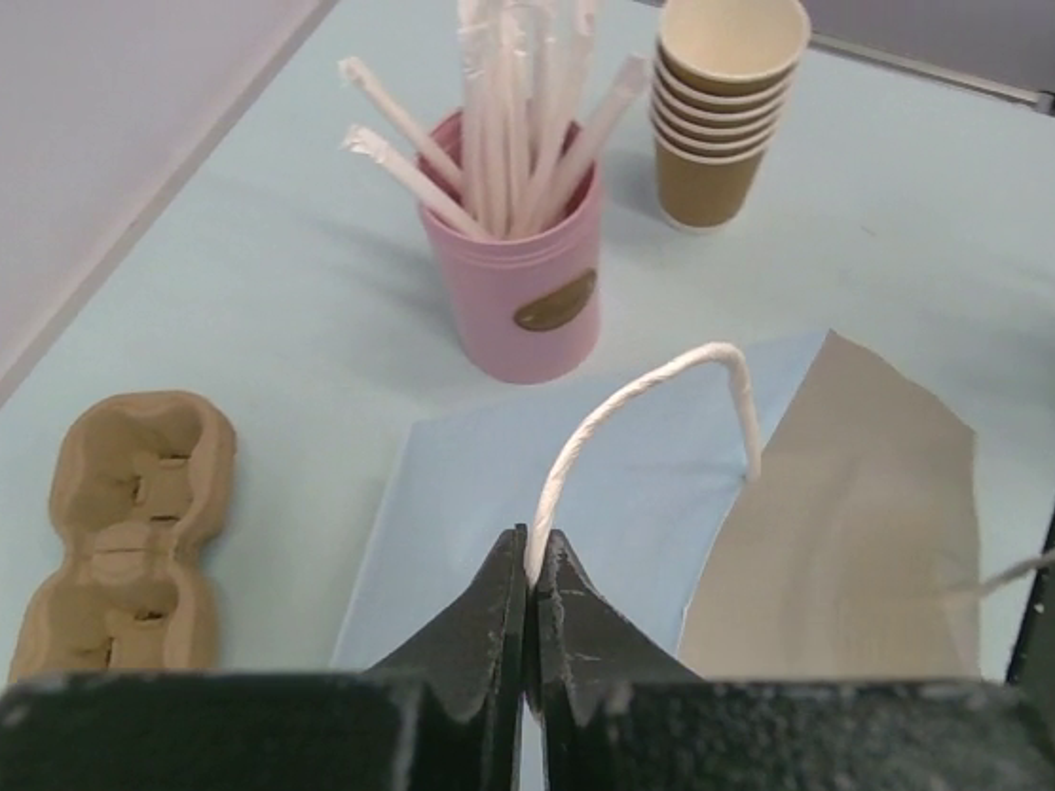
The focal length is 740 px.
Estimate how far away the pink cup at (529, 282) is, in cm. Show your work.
Real span ≈ 9.4 cm
Endpoints: (450, 300), (596, 268)
Span in pixels = √((596 − 450)² + (300 − 268)²) = 149 px
Depth = focal length × real span / span in pixels = 740 × 9.4 / 149 = 46.7 cm
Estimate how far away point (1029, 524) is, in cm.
46.4
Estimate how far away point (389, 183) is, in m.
0.611
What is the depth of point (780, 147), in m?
0.593
